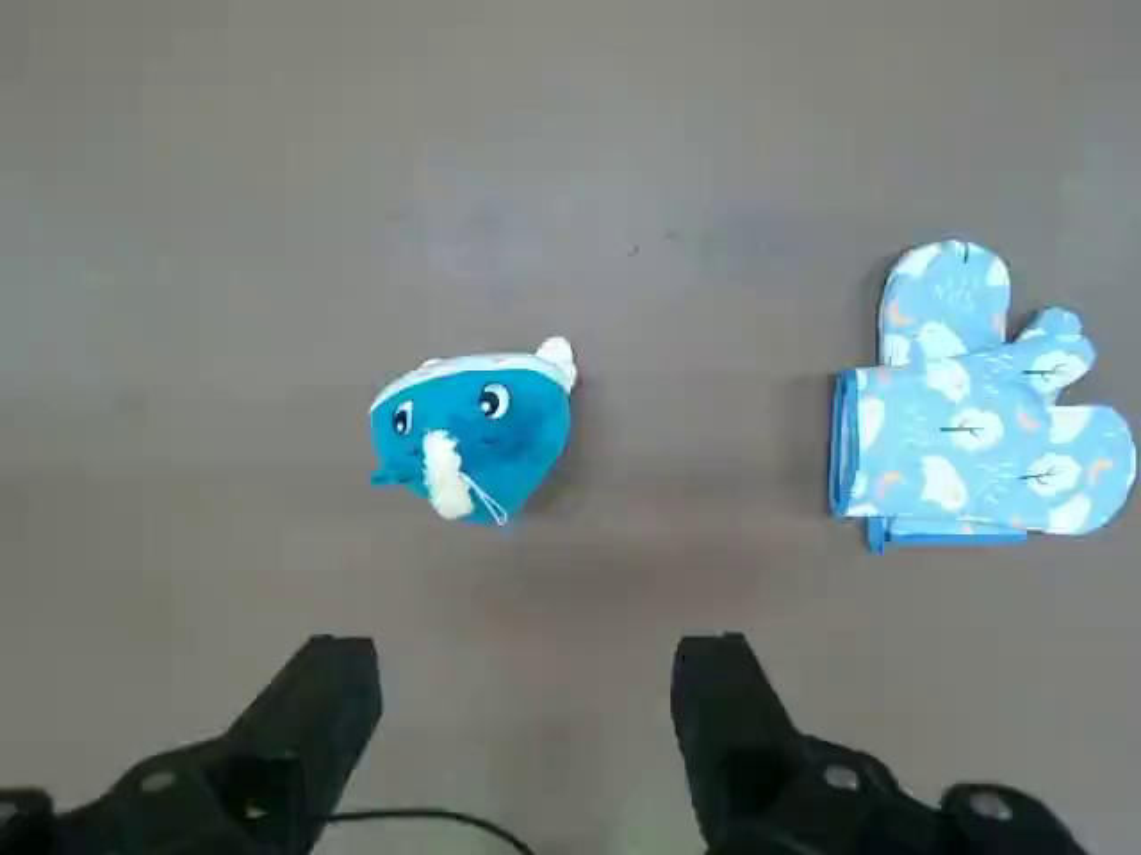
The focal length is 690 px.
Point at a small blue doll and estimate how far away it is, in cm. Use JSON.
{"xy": [475, 435], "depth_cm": 43.2}
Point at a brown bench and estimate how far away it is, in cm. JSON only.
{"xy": [591, 162], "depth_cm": 58.4}
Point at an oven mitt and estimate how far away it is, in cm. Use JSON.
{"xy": [972, 428], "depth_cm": 57.2}
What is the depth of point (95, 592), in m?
0.647
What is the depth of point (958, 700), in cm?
65.2
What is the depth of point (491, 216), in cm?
59.2
